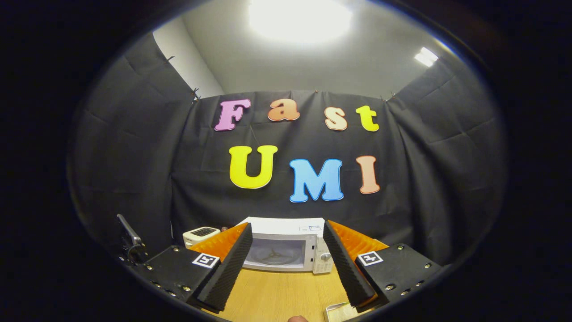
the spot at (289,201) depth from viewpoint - 32.6 inches.
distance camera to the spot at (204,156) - 35.5 inches.
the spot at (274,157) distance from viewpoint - 35.8 inches.
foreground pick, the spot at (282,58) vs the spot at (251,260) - The spot at (251,260).
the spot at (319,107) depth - 40.5 inches.
